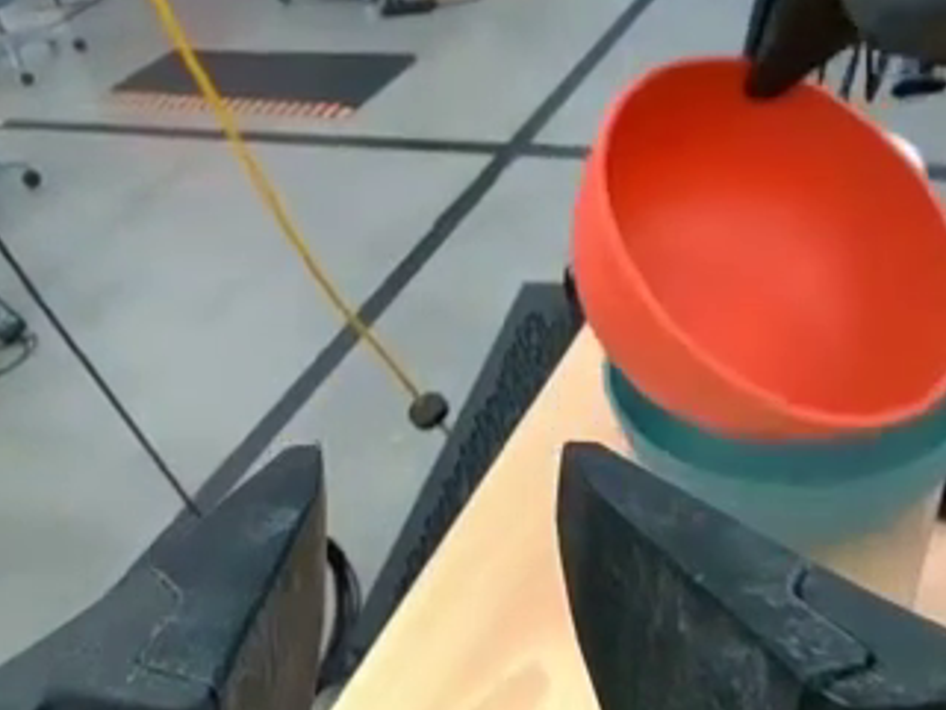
Answer: to be horizontally centred in the photo, the blue bowl near (817,493) moves left.
The position of the blue bowl near (817,493), relative to the orange bowl near (770,272) in the camera's left/right, up/down and forward/back directions, is 0.2 inches right, 3.3 inches down and 1.3 inches back.
